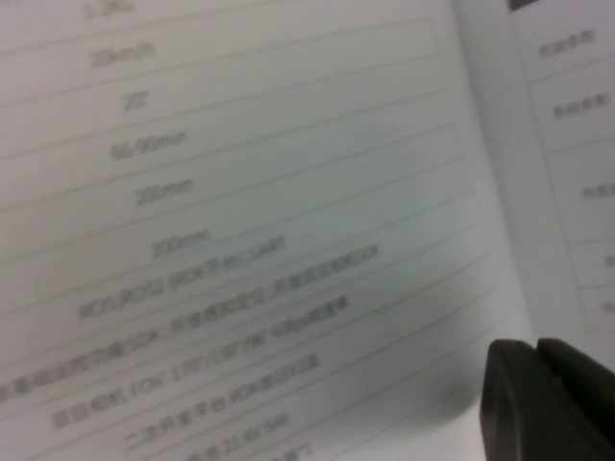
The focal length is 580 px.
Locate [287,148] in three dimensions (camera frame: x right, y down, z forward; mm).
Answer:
(-4, -20, 130)

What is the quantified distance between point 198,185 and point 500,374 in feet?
0.225

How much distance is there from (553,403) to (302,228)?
0.217ft

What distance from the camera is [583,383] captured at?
0.092m

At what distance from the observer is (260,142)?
127 millimetres

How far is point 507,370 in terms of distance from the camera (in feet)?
0.321

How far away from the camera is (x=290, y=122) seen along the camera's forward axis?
0.130 m

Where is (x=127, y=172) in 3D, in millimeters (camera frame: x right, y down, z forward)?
(-35, -13, 115)

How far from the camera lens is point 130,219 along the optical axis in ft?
0.377

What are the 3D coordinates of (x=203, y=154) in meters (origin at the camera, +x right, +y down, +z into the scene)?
(-0.021, -0.018, 0.121)

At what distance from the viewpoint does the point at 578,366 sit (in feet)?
0.320

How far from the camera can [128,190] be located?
0.115 m

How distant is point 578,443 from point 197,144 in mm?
87

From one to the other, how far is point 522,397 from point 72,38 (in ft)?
0.336

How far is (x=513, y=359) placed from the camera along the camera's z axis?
100 millimetres

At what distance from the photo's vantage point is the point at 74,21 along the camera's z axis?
113 millimetres

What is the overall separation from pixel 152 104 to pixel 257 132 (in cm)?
2.3
